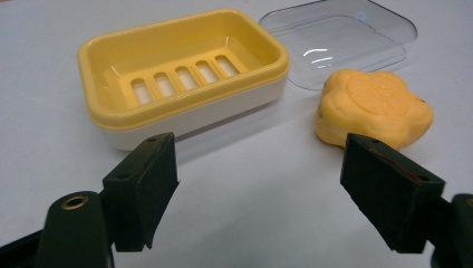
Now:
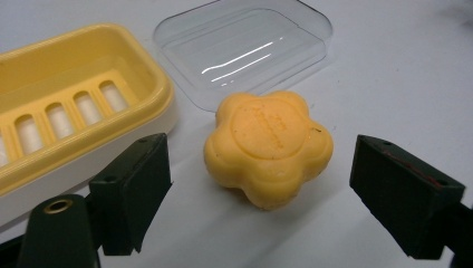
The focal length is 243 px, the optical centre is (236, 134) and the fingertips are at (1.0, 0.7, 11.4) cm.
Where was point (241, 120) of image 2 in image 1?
[355, 86]
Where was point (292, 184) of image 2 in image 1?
[402, 137]
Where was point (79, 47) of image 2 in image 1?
[207, 25]
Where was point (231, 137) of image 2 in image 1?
[348, 97]
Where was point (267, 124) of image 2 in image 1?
[377, 91]
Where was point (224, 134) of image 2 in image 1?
[341, 94]
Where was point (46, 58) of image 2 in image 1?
[183, 30]
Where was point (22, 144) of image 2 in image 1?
[158, 92]
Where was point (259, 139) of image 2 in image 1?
[372, 100]
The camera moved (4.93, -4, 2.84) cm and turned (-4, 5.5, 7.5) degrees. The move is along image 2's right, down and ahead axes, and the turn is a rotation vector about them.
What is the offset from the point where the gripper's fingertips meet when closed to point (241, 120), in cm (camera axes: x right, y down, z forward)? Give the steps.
Same point in image 1: (355, 86)
Lens distortion: small
Corrected for the turn = (355, 86) rotated by (4, -5.5, -7.5) degrees = (321, 57)
Shift in x = 321 - 241 = 80 px
Pixels from centre = 321 - 236 = 85 px
Depth = (focal length · move right - pixels from centre · move ahead) / shift = (243 · 4.93 - 85 · 2.84) / 80 = (1197.99 - 241.4) / 80 = 956.59 / 80 = 12.0 cm
Right of the camera = (x - centre x) · depth / focal length = (241 - 236) · 12.0 / 243 = 0.2 cm
Down from the camera = (y - centre y) · depth / focal length = (120 - 134) · 12.0 / 243 = -0.7 cm
From the fingertips = (right, down, depth) - fingertips = (0.2, -0.7, 12.0) - (1.0, 0.7, 11.4) = (-0.8, -1.4, 0.6) cm
Would closing now pinch that exact spot? maybe
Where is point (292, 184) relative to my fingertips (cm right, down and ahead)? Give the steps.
Same point in image 1: (402, 137)
Lens distortion: small
Corrected for the turn = (402, 137) rotated by (4, -5.5, -7.5) degrees = (368, 101)
Shift in y = 101 - 184 = -83 px
Pixels from centre = 101 - 134 = -33 px
Depth = (focal length · move down - pixels from centre · move ahead) / shift = (243 · (-4) - (-33) · 2.84) / (-83) = (-972 - (-93.72)) / (-83) = -878.28 / (-83) = 10.6 cm
Right of the camera = (x - centre x) · depth / focal length = (292 - 236) · 10.6 / 243 = 2.4 cm
Down from the camera = (y - centre y) · depth / focal length = (184 - 134) · 10.6 / 243 = 2.2 cm
From the fingertips = (right, down, depth) - fingertips = (2.4, 2.2, 10.6) - (1.0, 0.7, 11.4) = (1.4, 1.5, -0.8) cm
Would closing now pinch that exact spot? maybe
